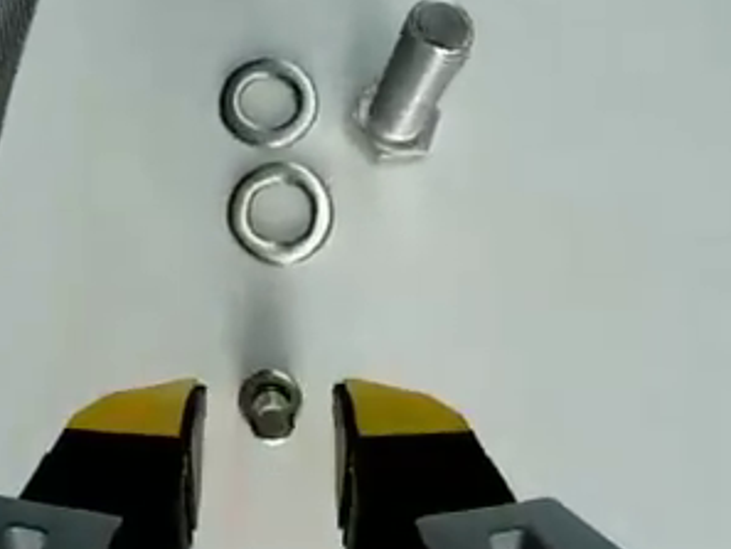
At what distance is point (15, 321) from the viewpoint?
15.3 centimetres

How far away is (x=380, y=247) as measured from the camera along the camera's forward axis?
182 millimetres

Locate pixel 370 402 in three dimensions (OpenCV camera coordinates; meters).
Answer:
(0.002, 0.026, 0.105)

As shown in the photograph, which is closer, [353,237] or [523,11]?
[353,237]

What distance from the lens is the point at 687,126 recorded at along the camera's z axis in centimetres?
22.2

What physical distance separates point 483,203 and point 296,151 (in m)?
0.072

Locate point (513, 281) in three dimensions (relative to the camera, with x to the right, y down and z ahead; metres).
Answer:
(0.055, 0.005, 0.190)

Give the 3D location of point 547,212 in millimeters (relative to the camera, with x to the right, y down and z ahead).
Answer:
(73, -21, 197)

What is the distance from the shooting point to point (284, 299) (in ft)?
0.568

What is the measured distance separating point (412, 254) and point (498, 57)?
94 mm

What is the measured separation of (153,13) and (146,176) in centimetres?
7.2

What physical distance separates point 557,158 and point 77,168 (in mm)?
188

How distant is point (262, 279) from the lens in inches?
6.79

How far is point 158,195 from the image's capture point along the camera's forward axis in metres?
0.169

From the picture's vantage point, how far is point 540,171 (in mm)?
199

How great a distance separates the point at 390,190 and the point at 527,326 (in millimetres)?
73

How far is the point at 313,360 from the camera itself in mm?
172

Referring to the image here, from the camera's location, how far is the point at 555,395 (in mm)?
187

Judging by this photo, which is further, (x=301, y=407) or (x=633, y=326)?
(x=633, y=326)

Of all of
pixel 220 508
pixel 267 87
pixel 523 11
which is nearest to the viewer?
pixel 220 508

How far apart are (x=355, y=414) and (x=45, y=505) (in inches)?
2.34

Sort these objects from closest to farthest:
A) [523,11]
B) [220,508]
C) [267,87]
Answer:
[220,508]
[267,87]
[523,11]

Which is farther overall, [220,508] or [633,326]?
[633,326]
